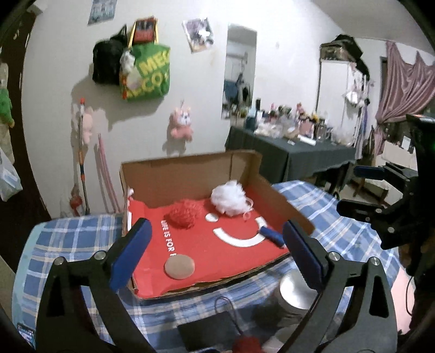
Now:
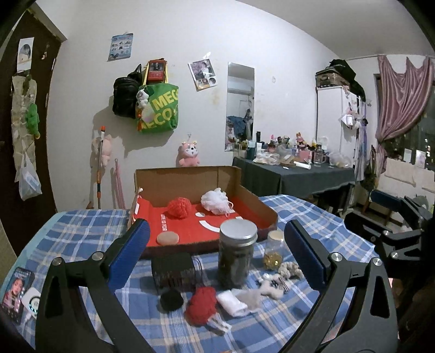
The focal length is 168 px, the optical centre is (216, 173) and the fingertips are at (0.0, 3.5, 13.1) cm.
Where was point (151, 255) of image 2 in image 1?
[164, 298]
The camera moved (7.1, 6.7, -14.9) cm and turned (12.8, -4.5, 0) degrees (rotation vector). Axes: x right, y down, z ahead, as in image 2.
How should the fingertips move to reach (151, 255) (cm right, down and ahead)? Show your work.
Same point in image 1: (164, 298)
Lens distortion: too large to triangulate
Estimated depth ~ 30.7 cm
Right of the camera ~ -13.6 cm
Down from the camera ~ 17.3 cm
Offset = (right, down, depth) - fingertips = (-13.6, 17.3, 30.7) - (0.0, 3.5, 13.1) = (-13.6, 13.8, 17.6) cm
Between the fingers? no
